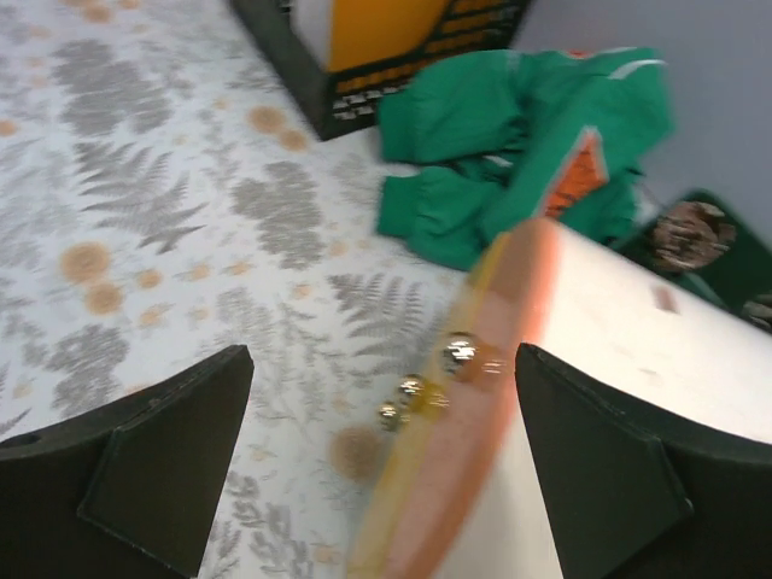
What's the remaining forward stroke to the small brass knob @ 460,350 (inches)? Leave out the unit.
1.4

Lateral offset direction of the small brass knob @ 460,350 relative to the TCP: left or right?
right

